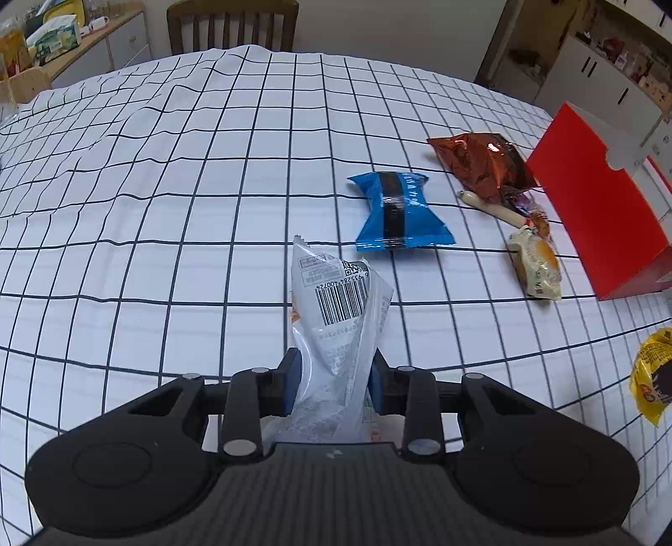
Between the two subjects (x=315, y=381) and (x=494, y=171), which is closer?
(x=315, y=381)

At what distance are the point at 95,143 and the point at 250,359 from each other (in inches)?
11.81

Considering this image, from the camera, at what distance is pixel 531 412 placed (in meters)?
0.066

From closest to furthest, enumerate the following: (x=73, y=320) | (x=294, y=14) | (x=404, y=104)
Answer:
(x=73, y=320)
(x=404, y=104)
(x=294, y=14)

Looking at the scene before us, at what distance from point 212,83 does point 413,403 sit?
1.359 feet

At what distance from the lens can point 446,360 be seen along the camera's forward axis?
0.625ft

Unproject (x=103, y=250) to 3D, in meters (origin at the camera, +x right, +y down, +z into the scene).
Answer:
(-0.173, -0.022, 0.190)

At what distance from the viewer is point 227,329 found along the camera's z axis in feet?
0.593

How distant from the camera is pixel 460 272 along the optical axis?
227 mm

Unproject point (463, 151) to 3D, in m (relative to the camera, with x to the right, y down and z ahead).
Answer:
(0.122, -0.120, 0.258)

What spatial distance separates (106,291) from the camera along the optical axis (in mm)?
176

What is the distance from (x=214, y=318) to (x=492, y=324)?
0.627 ft

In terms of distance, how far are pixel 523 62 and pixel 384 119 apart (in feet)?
9.281

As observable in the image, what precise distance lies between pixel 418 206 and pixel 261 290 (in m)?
0.117

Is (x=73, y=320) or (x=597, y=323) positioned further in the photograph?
(x=597, y=323)

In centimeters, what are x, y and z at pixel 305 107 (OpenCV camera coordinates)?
(-3.0, -19.1, 31.0)

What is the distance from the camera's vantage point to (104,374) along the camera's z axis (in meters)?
0.150

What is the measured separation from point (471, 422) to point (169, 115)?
0.375 meters

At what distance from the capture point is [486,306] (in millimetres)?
215

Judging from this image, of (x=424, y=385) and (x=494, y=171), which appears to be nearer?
(x=424, y=385)

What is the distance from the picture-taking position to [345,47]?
90.2 centimetres

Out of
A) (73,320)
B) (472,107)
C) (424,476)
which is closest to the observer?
(424,476)

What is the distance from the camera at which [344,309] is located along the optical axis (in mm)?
145
